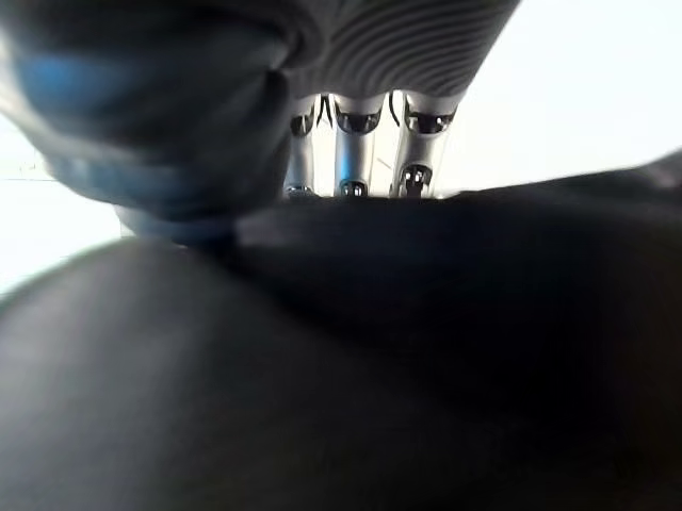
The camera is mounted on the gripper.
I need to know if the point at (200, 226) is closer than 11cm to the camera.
Yes

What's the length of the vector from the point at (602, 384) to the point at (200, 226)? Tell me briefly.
The Euclidean distance from the point at (602, 384) to the point at (200, 226) measures 8.6cm.

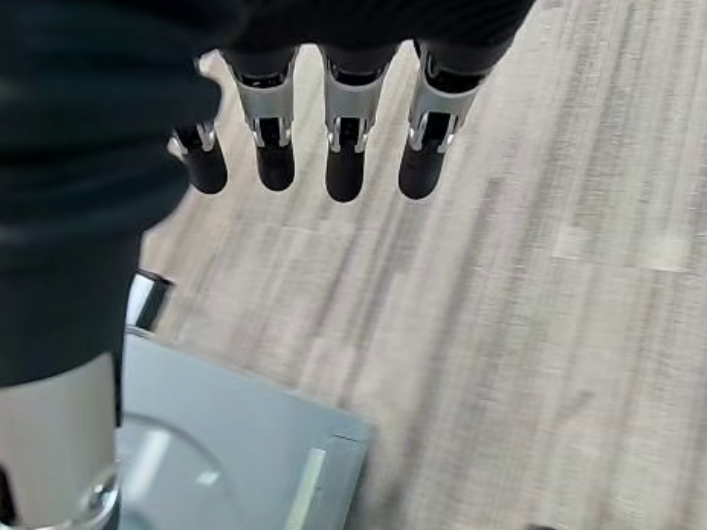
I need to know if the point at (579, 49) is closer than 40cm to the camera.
No

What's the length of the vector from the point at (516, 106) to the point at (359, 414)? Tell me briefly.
The Euclidean distance from the point at (516, 106) to the point at (359, 414) measures 53.1cm.

